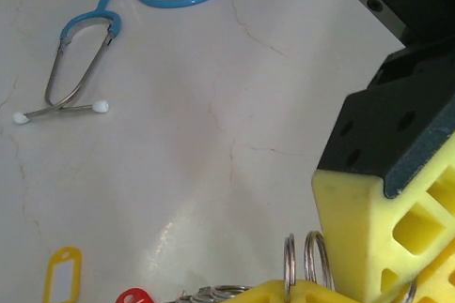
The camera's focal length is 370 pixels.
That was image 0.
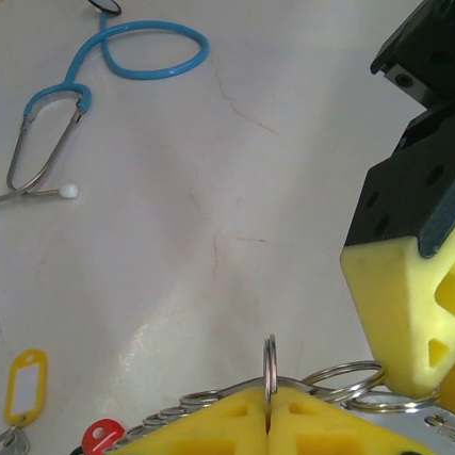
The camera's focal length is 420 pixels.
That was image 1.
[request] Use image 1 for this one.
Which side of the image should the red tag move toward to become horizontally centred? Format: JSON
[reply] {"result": "right"}
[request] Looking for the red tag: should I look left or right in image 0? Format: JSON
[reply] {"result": "left"}
